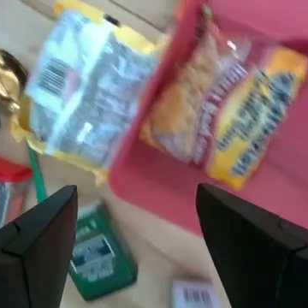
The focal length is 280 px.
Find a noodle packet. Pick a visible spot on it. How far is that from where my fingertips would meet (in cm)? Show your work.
Where the fingertips would meet: pixel (144, 200), depth ≈ 10.9 cm
Noodle packet: pixel (234, 116), depth ≈ 20.9 cm
Forward = object depth - fingertip depth = 20.9 - 10.9 = 10.0 cm
Right of the fingertips ≈ 7.7 cm
Down from the fingertips ≈ -4.6 cm
Total distance = sqrt(forward^2 + right^2 + down^2) = sqrt(10.0^2 + 7.7^2 + (-4.6)^2) = 13.4 cm
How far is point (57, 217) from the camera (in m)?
0.079
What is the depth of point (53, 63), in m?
0.240
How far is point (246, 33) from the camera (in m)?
0.245
